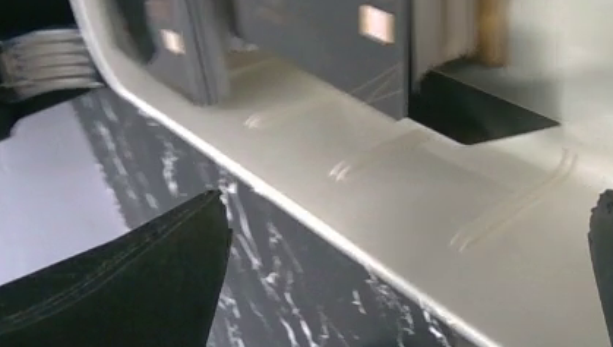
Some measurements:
Depth check: which is nearer the camera, the spot at <0, 221> or the spot at <95, 296>? the spot at <95, 296>
Guess how far the spot at <533, 147> is from the lens. [cm] 21.5 centimetres
Between the spot at <0, 221> and the spot at <269, 141>, what's the distance (cm)? 61.0 centimetres
For the spot at <458, 78> and the spot at <449, 306>, which is farther from the camera? the spot at <458, 78>
Tell me whether the spot at <269, 141> is closer to the camera than the spot at <606, 226>. (yes/no) no
